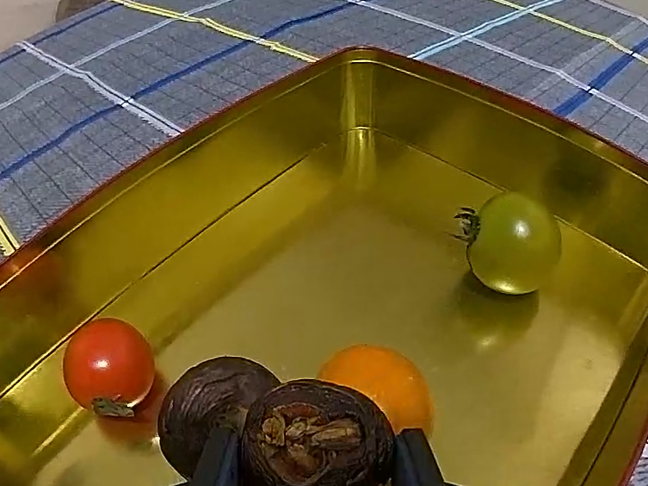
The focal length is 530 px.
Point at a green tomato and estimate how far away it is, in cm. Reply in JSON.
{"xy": [515, 238], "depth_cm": 17.2}
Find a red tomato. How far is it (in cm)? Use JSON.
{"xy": [109, 366], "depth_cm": 15.3}
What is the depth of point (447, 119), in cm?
22.1
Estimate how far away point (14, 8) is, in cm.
120.6
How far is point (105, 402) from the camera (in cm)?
15.4
